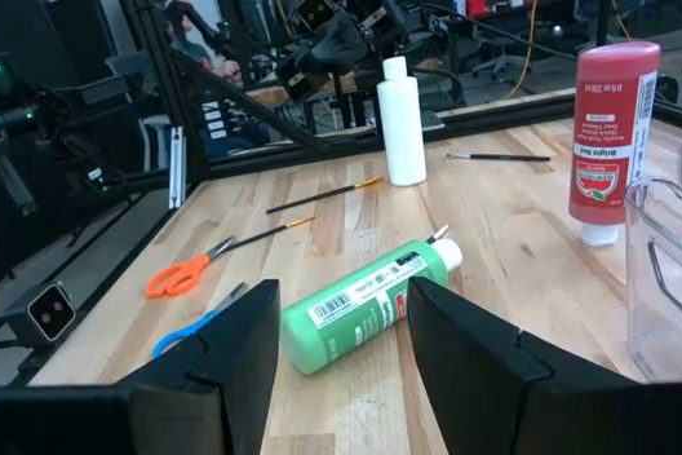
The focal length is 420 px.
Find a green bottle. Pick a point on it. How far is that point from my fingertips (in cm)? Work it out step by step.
Where the fingertips would meet: pixel (353, 300), depth ~ 10.9 cm
Green bottle: pixel (367, 308), depth ~ 30.2 cm
Ahead = object depth - fingertip depth = 30.2 - 10.9 = 19.3 cm
Right of the fingertips ~ 2.9 cm
Down from the fingertips ~ 3.9 cm
Distance = sqrt(ahead**2 + right**2 + down**2) = sqrt(19.3**2 + 2.9**2 + 3.9**2) = 19.9 cm
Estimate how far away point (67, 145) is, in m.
0.763
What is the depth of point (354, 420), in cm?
26.5
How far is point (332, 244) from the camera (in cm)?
47.2
